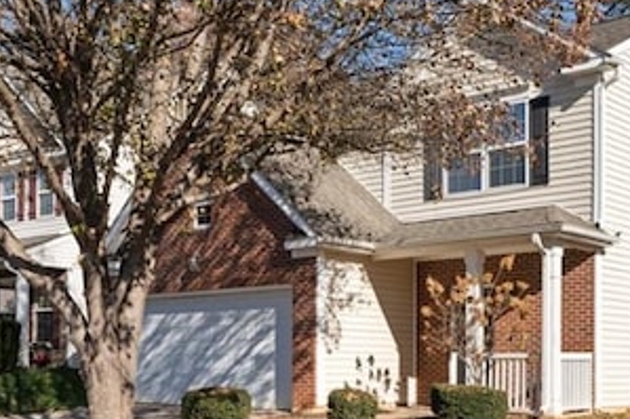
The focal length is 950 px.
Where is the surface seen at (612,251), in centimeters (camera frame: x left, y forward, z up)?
(-491, 1539, -69)

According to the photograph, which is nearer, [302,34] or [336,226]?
[302,34]

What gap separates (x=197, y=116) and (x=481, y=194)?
8690 millimetres

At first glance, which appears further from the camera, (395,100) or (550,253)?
(550,253)

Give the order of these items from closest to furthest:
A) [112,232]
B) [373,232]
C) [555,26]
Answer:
[555,26] → [373,232] → [112,232]

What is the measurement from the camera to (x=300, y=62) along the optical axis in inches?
388

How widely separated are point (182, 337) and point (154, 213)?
10014 mm

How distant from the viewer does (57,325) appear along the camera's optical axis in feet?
77.3

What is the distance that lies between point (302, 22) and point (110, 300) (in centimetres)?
375

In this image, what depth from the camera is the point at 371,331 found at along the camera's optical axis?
1710 cm

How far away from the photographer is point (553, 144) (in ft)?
52.2

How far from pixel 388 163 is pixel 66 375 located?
7.82 metres

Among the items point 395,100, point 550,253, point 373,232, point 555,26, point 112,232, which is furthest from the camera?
point 112,232

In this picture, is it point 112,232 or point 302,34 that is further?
point 112,232

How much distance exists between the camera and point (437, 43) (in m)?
9.93

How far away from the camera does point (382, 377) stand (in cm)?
1722

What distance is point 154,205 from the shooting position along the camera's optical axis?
30.6 ft

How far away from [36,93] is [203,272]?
717 cm

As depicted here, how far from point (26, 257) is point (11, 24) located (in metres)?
2.48

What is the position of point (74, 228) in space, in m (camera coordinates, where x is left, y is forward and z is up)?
(2.39, 9.65, -0.20)

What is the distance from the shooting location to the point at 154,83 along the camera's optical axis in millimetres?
10260

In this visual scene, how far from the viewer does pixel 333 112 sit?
34.5ft

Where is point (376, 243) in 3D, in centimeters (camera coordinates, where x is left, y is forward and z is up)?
(-109, 1683, -60)
